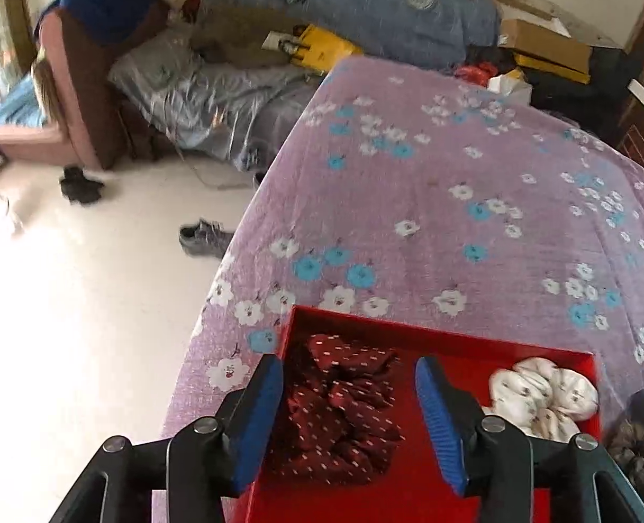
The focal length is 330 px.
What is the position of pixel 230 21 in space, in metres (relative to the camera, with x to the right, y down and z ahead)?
(-0.467, -1.155, 1.210)

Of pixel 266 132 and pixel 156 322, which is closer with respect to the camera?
pixel 156 322

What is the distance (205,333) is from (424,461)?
16.8 centimetres

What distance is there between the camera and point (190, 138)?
3.809 ft

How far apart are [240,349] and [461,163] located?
1.006 feet

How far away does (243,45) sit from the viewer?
120.8 centimetres

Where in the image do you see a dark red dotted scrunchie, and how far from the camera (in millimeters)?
[340, 414], 160 millimeters

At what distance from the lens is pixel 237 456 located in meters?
0.067

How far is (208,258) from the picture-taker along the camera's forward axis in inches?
45.08

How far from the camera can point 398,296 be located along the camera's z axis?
0.240 meters

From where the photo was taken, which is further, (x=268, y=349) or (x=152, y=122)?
(x=152, y=122)

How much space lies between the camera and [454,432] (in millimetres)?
69

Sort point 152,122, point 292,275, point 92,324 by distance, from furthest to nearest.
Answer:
point 152,122 > point 92,324 > point 292,275

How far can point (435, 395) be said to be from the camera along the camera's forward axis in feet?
0.290

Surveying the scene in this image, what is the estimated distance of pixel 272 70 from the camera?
44.81 inches

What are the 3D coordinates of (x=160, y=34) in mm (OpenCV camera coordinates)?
(-817, -1114, 1164)

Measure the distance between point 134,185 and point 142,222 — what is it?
269 millimetres

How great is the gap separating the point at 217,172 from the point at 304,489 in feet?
4.648
